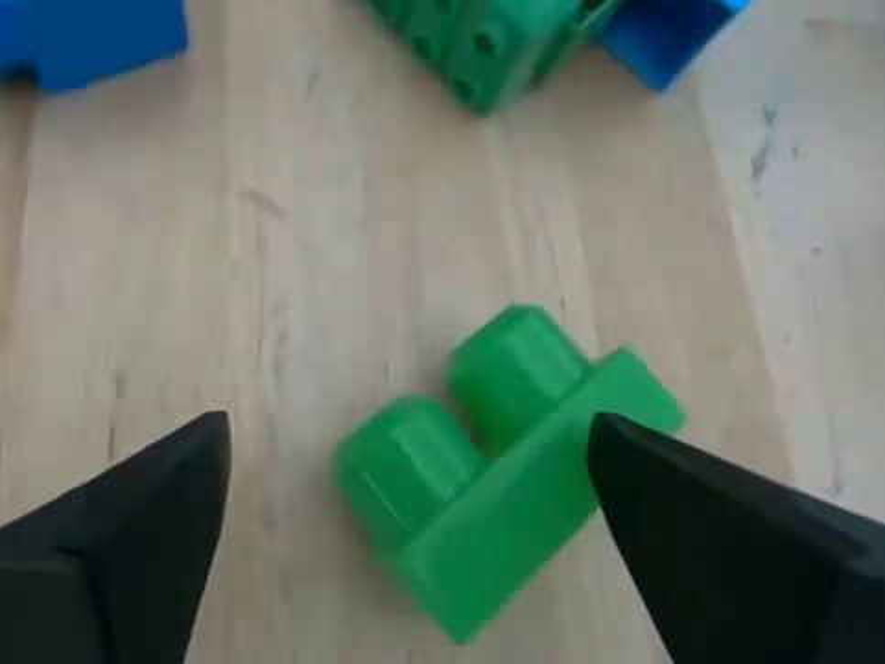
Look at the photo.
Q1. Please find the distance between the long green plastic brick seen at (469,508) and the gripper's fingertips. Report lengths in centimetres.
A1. 1.6 centimetres

